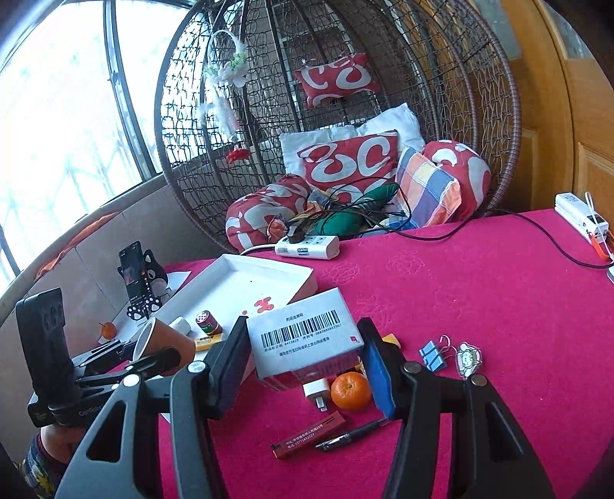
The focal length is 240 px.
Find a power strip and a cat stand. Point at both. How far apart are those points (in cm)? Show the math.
Power strip: at (307, 246), depth ≈ 45.2 cm
Cat stand: at (157, 271), depth ≈ 50.5 cm
Gap across the image ≈ 37.3 cm
Depth gap = 50.5 - 45.2 = 5.3 cm
Total distance = √(gap across the image² + depth gap²) = √(37.3² + 5.3²) = 37.7 cm
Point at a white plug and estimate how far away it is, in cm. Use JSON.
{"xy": [317, 391], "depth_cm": 21.0}
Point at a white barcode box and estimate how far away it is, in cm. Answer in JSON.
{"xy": [303, 334], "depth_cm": 10.3}
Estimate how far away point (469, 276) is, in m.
0.284
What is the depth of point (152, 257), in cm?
49.0
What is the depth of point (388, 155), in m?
0.744
